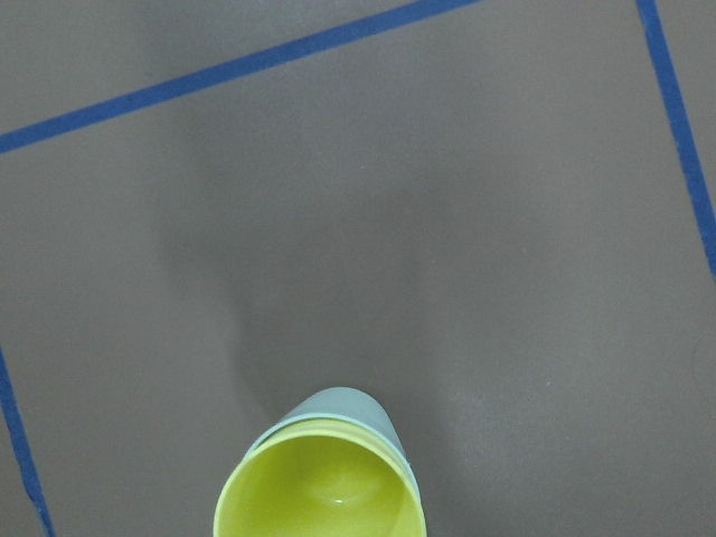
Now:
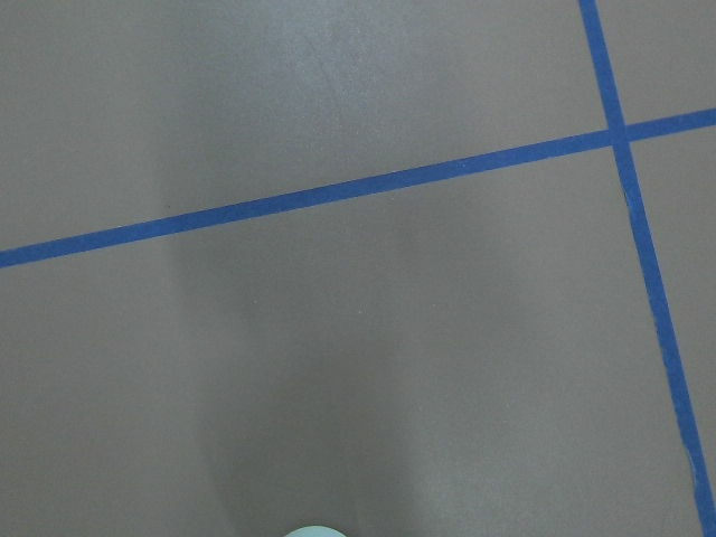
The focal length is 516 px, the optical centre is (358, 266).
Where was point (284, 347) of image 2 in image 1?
[287, 212]
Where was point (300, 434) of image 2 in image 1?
[311, 299]
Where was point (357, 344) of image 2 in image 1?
[362, 202]
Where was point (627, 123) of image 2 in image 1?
out of view
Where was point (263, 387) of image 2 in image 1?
[269, 255]
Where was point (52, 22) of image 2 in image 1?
out of view
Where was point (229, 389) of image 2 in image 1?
[235, 260]
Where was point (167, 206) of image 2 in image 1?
[149, 74]
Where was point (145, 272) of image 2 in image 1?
[135, 147]
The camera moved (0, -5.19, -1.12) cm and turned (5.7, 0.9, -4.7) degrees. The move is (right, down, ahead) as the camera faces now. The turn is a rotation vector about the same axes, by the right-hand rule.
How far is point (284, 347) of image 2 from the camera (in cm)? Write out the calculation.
In image 1: (287, 212)
Lens distortion: small
Without the rotation = (287, 212) rotated by (-5.7, -0.9, 4.7) degrees = (282, 257)
Parallax in y = 257 − 347 = -90 px
Pixels from centre = 257 − 266 = -9 px
Depth = (focal length × move down − pixels from centre × move ahead) ÷ parallax = (516 × (-5.19) − (-9) × (-1.12)) ÷ (-90) = (-2678.04 − 10.08) ÷ (-90) = -2688.12 ÷ (-90) = 29.9 cm
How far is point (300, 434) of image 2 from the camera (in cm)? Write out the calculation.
In image 1: (311, 299)
Lens distortion: small
Without the rotation = (311, 299) rotated by (-5.7, -0.9, 4.7) degrees = (298, 347)
Parallax in y = 347 − 434 = -87 px
Pixels from centre = 347 − 266 = 81 px
Depth = (focal length × move down − pixels from centre × move ahead) ÷ parallax = (516 × (-5.19) − 81 × (-1.12)) ÷ (-87) = (-2678.04 − (-90.72)) ÷ (-87) = -2587.32 ÷ (-87) = 29.7 cm
